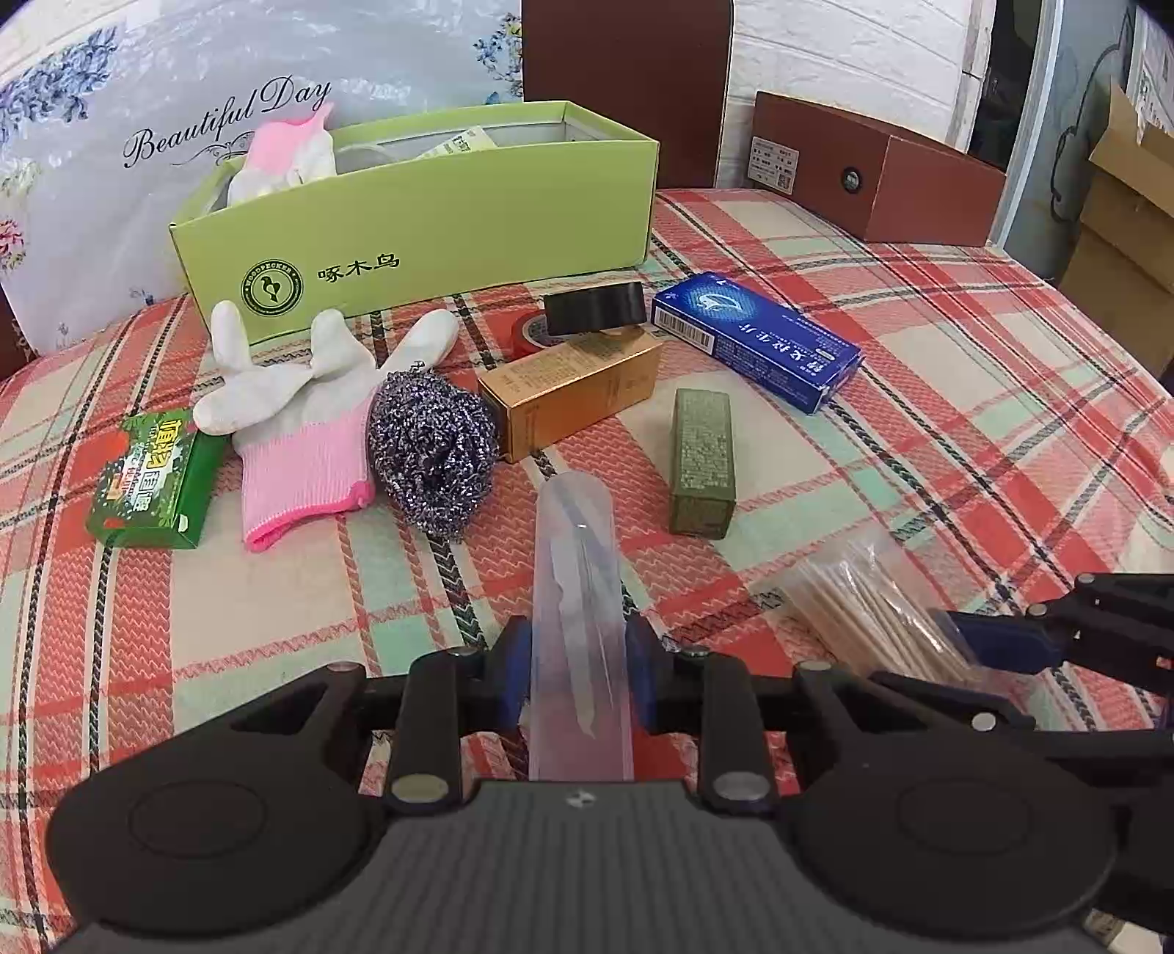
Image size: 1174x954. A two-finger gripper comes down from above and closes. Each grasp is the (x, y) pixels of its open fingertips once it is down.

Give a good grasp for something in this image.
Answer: [[641, 459], [749, 476]]

